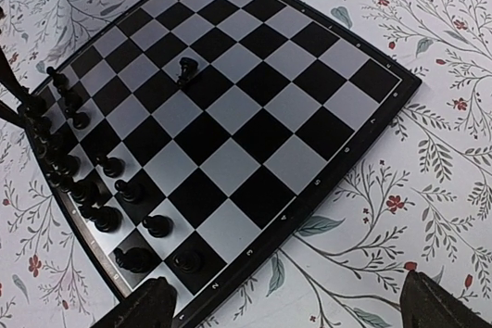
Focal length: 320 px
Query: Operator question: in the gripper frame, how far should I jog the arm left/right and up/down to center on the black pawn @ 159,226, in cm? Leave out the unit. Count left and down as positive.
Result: (+8.1, +4.9)
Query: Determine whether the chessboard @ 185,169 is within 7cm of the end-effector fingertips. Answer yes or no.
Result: no
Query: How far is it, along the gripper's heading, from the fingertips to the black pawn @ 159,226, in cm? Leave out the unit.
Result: 8.6
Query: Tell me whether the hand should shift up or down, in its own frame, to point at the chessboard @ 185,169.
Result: down
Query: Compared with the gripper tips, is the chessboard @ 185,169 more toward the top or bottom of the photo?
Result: top
